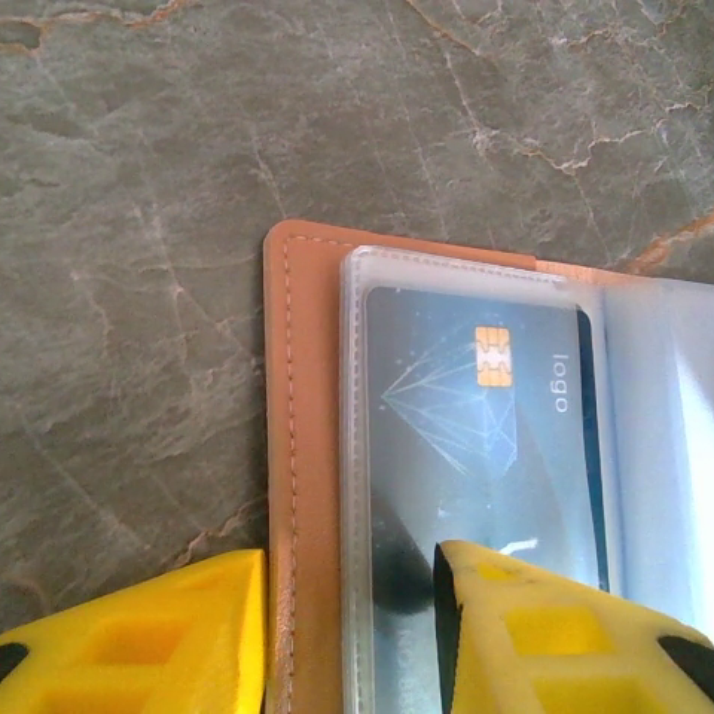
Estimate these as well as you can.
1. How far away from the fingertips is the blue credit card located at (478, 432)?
approx. 3.2 cm
